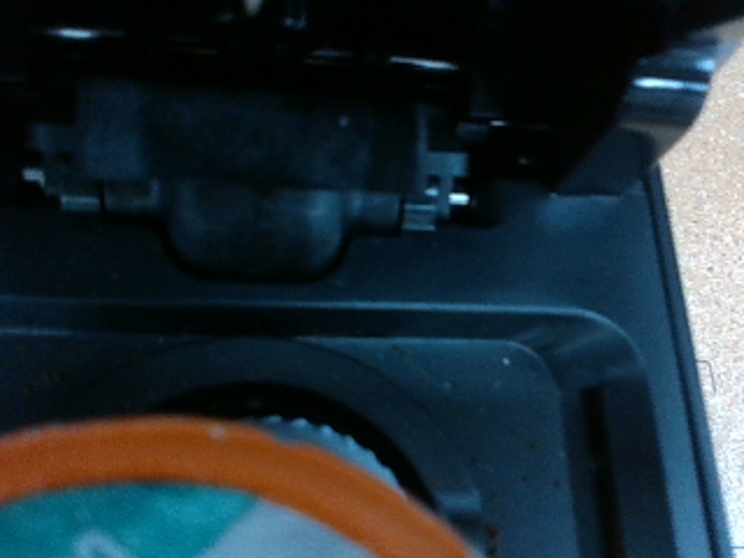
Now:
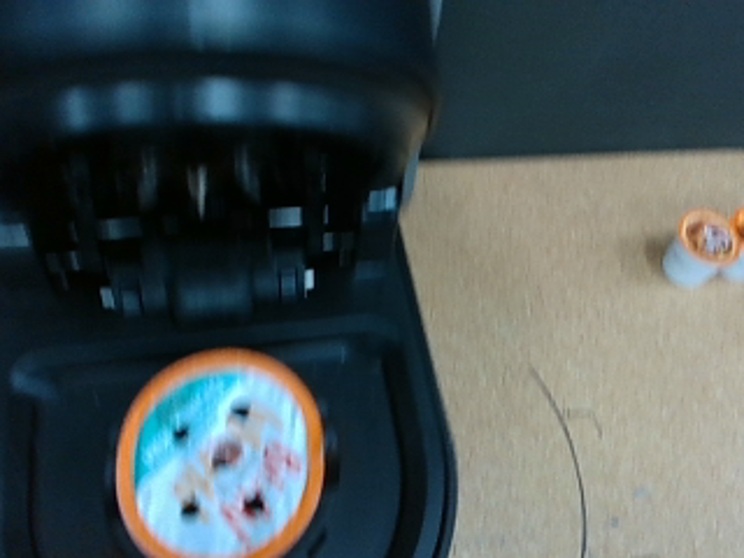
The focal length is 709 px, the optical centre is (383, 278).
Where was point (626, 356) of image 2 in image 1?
out of view
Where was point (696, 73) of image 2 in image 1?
out of view
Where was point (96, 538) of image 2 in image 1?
out of view
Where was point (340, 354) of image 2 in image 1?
[500, 364]
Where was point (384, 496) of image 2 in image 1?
out of view
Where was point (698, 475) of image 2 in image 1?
out of view
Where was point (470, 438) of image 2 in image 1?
hidden
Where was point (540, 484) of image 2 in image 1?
hidden
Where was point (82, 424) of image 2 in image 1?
out of view
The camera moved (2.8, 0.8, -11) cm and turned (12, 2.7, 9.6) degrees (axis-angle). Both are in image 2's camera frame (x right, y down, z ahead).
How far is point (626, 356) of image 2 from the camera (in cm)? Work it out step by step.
In image 1: out of view, so can't triangulate
Depth by eye ≈ 53.1 cm
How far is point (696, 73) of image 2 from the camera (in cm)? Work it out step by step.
In image 1: out of view, so can't triangulate
Depth by eye ≈ 54.8 cm
